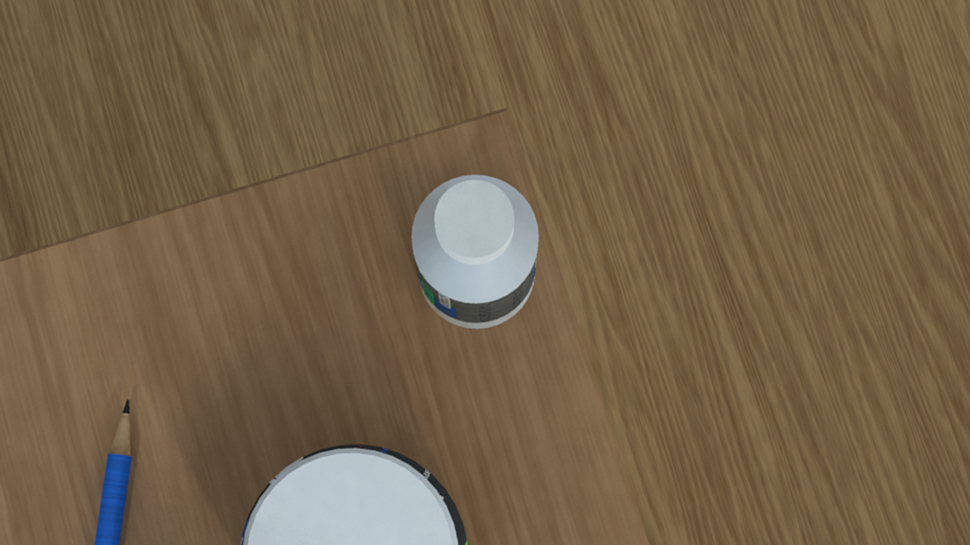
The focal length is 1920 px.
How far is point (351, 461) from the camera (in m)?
0.707
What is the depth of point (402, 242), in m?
0.821
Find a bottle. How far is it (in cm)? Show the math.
Pixel: (475, 250)
Opposite edges: (413, 251), (536, 251)
Apparent size = 536 - 413 = 123 px
Physical size ≈ 4.8 cm
Distance from the camera = focal length · physical size / apparent size = 1920 · 4.8 / 123 = 74.9 cm
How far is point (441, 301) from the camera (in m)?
0.774
